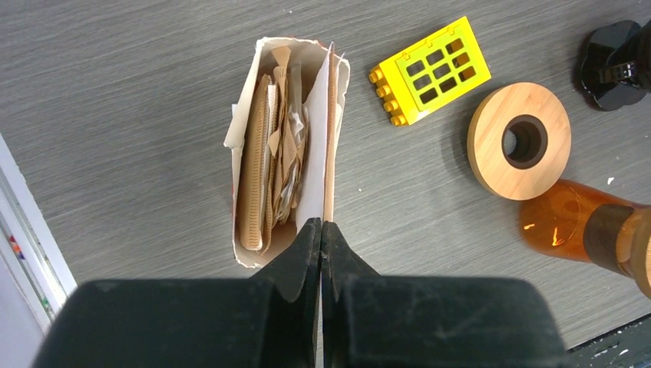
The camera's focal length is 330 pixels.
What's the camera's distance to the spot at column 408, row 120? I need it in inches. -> 12.4 in.
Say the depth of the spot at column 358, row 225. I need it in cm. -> 35.4 cm.
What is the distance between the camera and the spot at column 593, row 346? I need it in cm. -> 42.0 cm.
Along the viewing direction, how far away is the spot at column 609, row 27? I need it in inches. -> 13.9 in.
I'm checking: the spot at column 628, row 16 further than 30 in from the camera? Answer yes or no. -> No.
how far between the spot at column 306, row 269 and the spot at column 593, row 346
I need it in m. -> 0.515 m.
